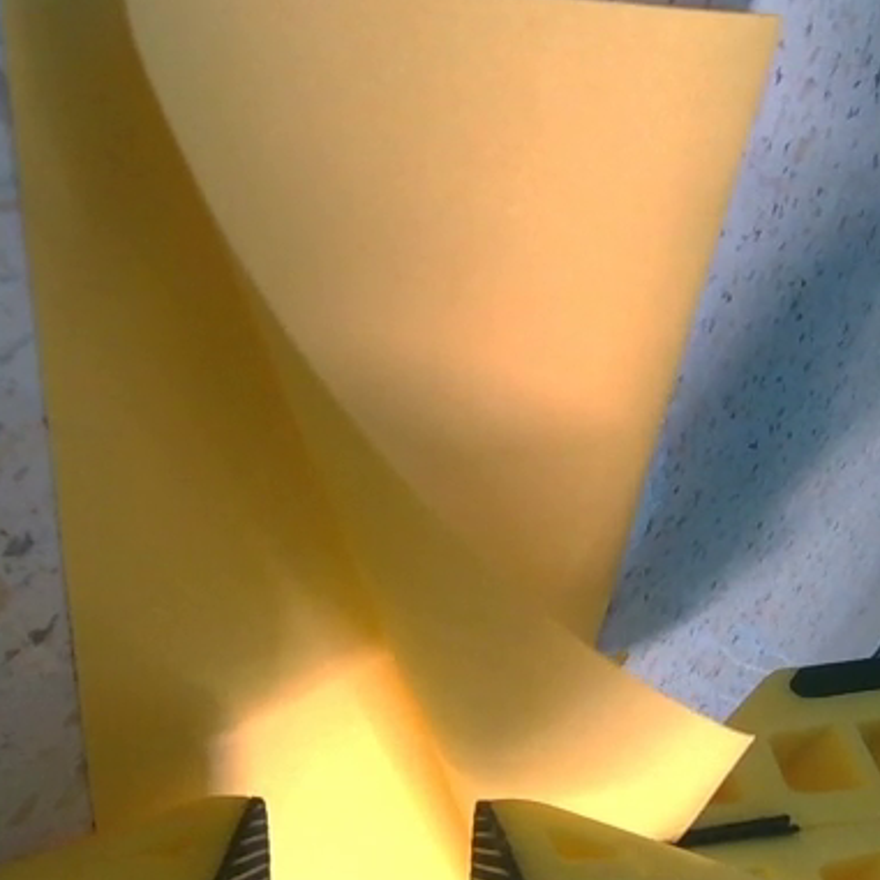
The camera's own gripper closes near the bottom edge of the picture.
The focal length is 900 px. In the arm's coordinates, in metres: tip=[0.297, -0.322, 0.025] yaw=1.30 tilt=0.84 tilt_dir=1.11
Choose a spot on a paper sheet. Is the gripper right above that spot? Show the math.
Paper sheet: at (370, 236)
Going straight down, the gripper lands at: (285, 773)
Offset right in the image: about 0.016 m
Offset up in the image: about 0.056 m
Image right, in the arm's axes = (cos(yaw), sin(yaw)) = (cos(1.30), sin(1.30)) = (0.267, 0.964)
Image up, in the arm's axes = (-sin(yaw), cos(yaw)) = (-0.964, 0.267)
Move = offset right * image right + offset up * image up = 0.016 * (0.267, 0.964) + 0.056 * (-0.964, 0.267) = (-0.050, 0.030) m
Goal = tip + move = (0.297, -0.322) + (-0.050, 0.030) = (0.247, -0.292) m
Distance to move = sqrt((-0.050)^2 + 0.030^2) = 0.058 m
Lined up (within 0.02 m)? 0.058 >= 0.02, so no
